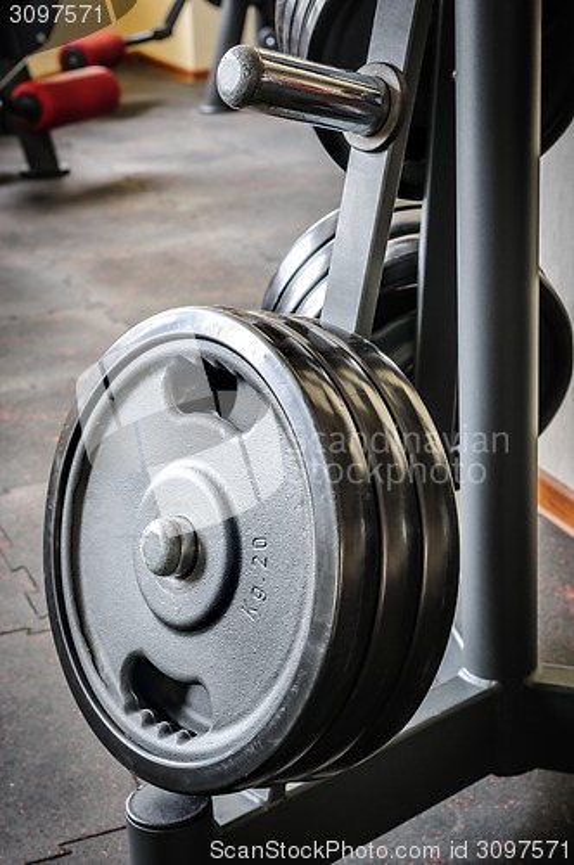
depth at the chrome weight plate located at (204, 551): 1.61 meters
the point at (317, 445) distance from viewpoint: 1.52 meters
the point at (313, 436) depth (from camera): 1.52 meters
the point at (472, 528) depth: 1.84 meters
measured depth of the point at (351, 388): 1.57 meters
